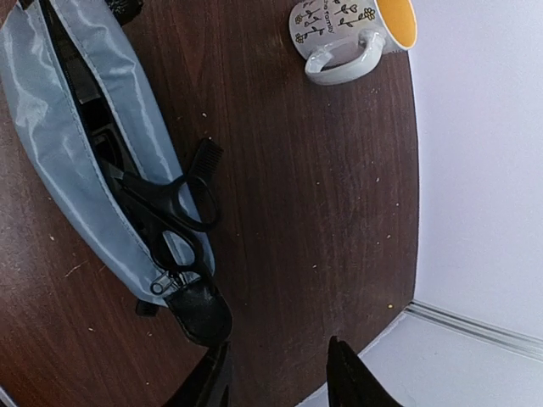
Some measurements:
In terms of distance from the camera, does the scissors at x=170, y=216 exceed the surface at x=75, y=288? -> No
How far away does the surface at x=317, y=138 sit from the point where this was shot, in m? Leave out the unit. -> 0.337
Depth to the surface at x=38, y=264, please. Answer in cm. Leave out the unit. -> 17.1
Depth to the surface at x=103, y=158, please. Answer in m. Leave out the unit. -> 0.135
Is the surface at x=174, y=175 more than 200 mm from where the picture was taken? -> No
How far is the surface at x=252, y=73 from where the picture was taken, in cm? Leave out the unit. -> 26.9
